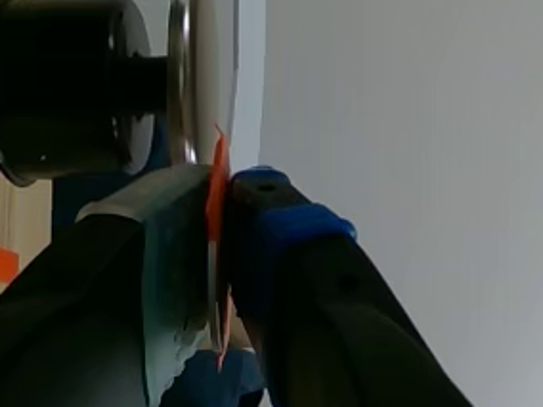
please estimate depth for the metal top plate
(in m) Roughly is fine. Write not visible for anything that's not in the picture. Answer: Roughly 0.14 meters.
What's the distance to the surface at (419,279) from the camera position, in m? Roughly is fine. Answer: Roughly 1.16 meters.
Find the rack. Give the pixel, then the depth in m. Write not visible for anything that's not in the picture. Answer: not visible
